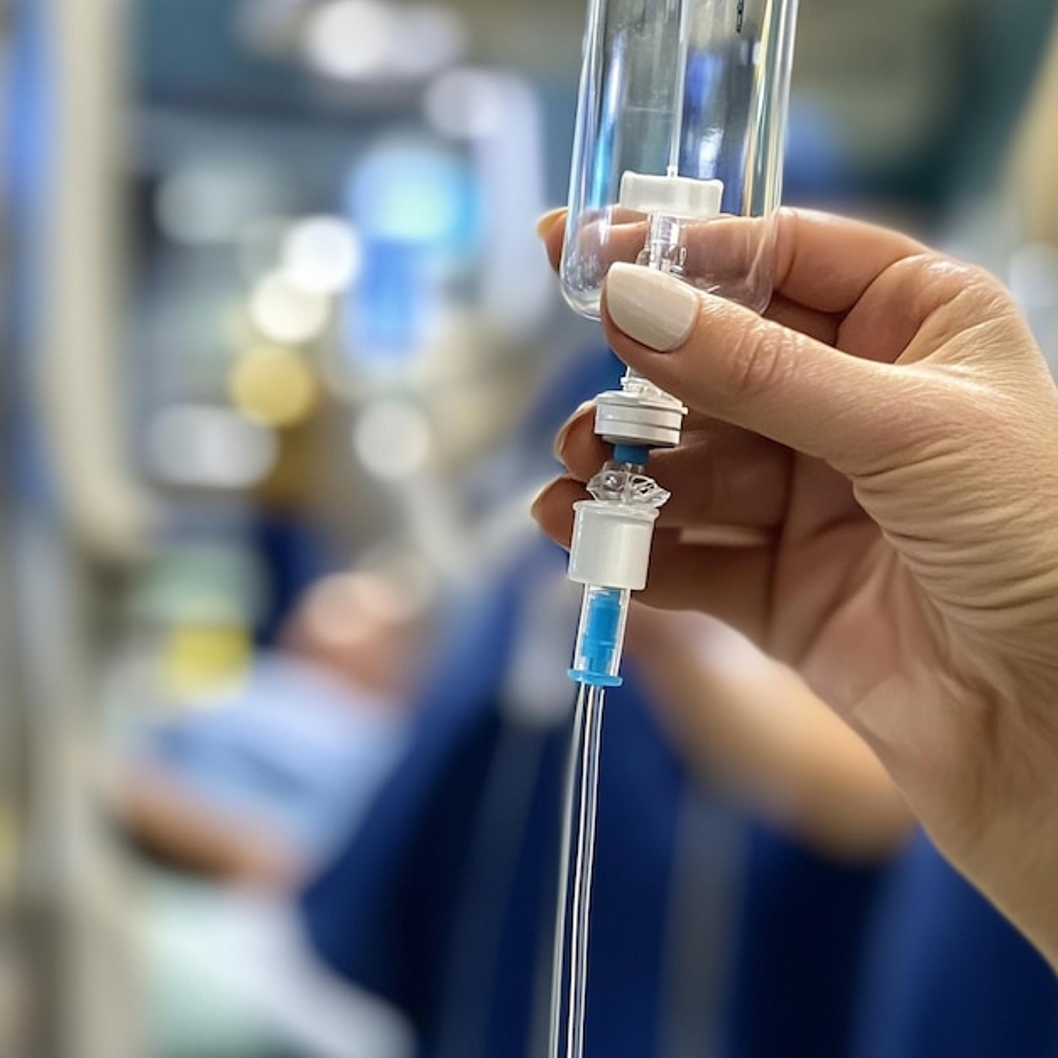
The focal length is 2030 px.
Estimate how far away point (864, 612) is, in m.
0.446
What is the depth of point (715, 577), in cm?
44.9
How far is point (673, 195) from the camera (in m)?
0.354
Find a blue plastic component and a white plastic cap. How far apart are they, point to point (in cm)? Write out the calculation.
Blue plastic component: at (600, 639), depth ≈ 37.0 cm
White plastic cap: at (671, 195), depth ≈ 35.4 cm
Offset across the image ≈ 7.9 cm
Depth offset = 37.0 − 35.4 = 1.6 cm
Total distance = √(offset across the image² + depth offset²) = √(7.9² + 1.6²) = 8.1 cm
